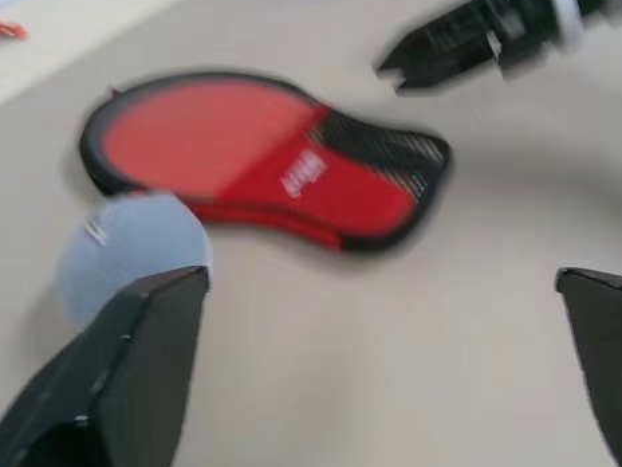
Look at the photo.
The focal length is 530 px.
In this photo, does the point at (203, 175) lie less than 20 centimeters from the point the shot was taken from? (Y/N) N
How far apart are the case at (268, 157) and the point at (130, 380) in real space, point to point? 31.1 centimeters
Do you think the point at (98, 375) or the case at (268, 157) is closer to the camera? The point at (98, 375)
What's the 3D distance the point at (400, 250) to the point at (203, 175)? 14.4 centimeters
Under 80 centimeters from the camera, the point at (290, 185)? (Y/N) Y
